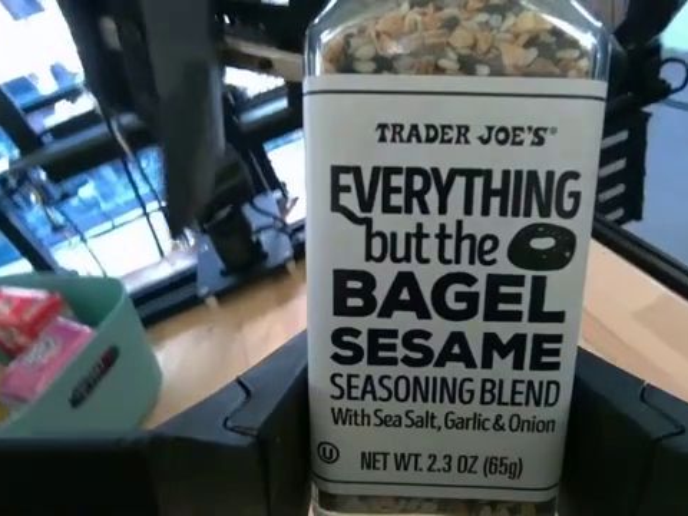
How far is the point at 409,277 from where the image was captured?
0.07 m

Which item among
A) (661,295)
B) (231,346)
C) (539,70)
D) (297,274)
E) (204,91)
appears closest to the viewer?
(539,70)

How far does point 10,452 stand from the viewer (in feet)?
0.12

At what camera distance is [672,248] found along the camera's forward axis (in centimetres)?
147.2

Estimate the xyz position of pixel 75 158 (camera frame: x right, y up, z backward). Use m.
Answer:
(-0.516, 0.192, -0.933)

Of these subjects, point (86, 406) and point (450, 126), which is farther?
point (86, 406)

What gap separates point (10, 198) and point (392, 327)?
2.25 meters

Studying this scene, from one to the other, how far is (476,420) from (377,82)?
54 millimetres

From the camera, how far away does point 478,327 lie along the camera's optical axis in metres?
0.07

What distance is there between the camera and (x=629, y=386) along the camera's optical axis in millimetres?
70

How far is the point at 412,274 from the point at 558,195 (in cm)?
2.4

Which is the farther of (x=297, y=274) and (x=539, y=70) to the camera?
(x=297, y=274)

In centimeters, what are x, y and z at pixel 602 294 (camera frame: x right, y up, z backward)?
(23.3, -3.3, -39.9)

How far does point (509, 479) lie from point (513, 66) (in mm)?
64

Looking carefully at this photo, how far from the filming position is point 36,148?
0.97 m

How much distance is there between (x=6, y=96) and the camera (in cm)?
92.0

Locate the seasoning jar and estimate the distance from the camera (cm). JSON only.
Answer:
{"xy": [450, 244], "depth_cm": 6.8}

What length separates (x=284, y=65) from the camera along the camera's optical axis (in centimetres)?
17.1
